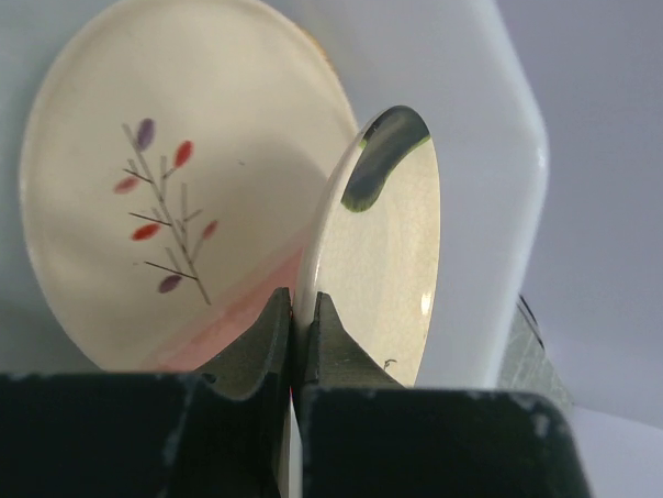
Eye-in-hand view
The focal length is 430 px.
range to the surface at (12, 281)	18.4 cm
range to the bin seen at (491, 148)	31.2 cm
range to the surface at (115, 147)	17.4 cm
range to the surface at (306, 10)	25.9 cm
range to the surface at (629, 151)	33.3 cm
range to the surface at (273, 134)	23.4 cm
